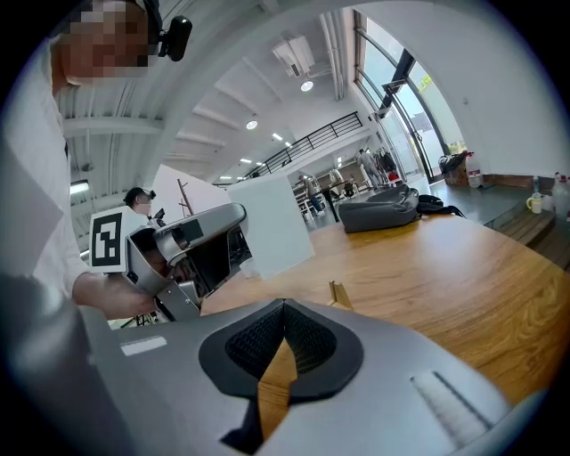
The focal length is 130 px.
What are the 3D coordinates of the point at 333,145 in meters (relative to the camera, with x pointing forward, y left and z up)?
(4.958, -2.065, 3.693)

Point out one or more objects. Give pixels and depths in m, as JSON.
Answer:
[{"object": "small wooden card holder", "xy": [341, 294], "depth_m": 0.211}]

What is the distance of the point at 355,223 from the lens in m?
0.53

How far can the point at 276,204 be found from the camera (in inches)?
7.13

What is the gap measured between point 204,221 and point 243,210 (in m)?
0.05

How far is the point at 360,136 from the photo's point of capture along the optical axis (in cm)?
443.8

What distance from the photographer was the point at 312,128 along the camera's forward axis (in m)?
5.08

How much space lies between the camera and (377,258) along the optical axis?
1.004 ft

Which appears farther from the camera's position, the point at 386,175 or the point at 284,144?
the point at 284,144

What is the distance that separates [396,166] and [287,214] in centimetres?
504.6

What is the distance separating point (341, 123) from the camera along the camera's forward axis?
457.1cm

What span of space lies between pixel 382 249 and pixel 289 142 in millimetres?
6787

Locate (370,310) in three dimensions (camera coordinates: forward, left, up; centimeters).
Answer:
(18.4, -14.4, -12.9)

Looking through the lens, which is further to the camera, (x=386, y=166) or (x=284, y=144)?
(x=284, y=144)

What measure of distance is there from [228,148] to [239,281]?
21.597 ft

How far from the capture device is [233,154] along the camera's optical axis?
18.107ft

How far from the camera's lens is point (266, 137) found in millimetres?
5385

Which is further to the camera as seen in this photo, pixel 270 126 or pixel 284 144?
pixel 284 144
